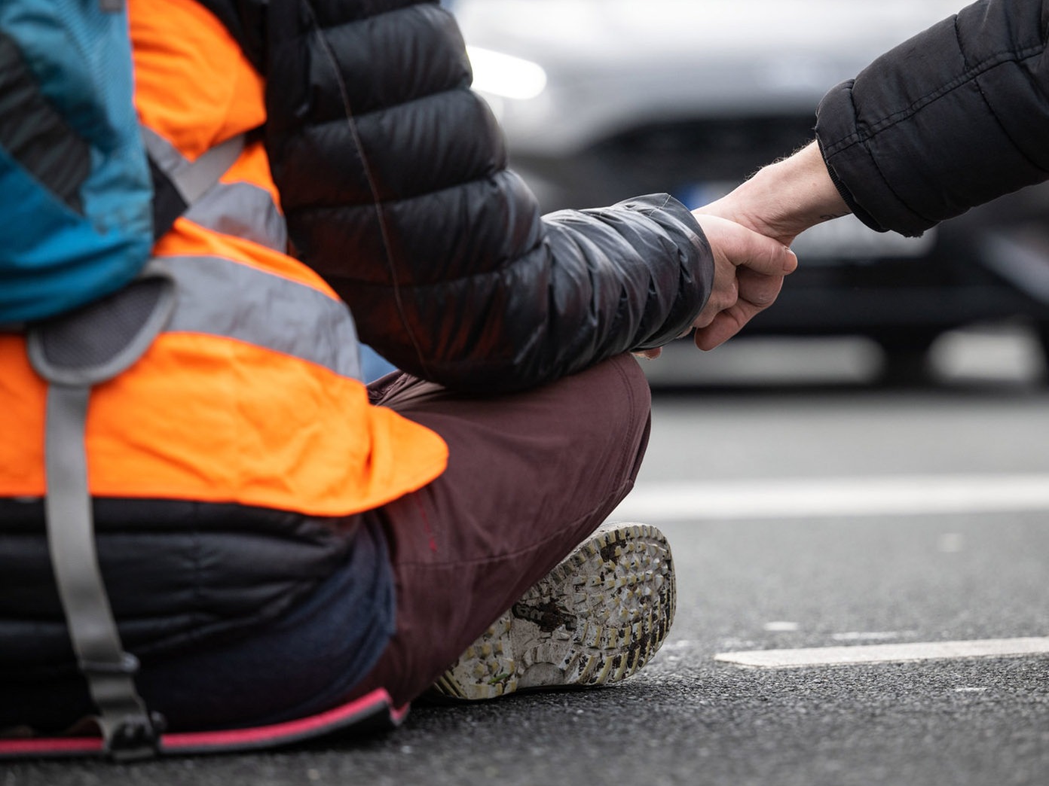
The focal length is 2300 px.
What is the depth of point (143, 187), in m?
1.52
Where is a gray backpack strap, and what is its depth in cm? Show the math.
Pixel: (70, 498)
Edges: (91, 303), (117, 759)
Apparent size = sqrt((117 - 91)**2 + (759 - 303)**2) = 457 px
True size ~ 30.5 cm
Distance from the camera = focal length * true size / apparent size = 2300 * 30.5 / 457 = 153.5 cm
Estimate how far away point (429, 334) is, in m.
1.69
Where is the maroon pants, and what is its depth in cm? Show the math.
Pixel: (500, 503)
Edges: (352, 694), (624, 355)
Apparent size = sqrt((624 - 352)**2 + (694 - 355)**2) = 435 px
True size ~ 33.0 cm
Distance from the camera = focal length * true size / apparent size = 2300 * 33.0 / 435 = 174.5 cm
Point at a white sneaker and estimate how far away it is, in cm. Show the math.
Pixel: (578, 622)
Edges: (444, 697), (670, 561)
Apparent size = sqrt((670 - 444)**2 + (697 - 561)**2) = 264 px
True size ~ 22.0 cm
Distance from the camera = focal length * true size / apparent size = 2300 * 22.0 / 264 = 191.7 cm
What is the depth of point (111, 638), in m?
1.56
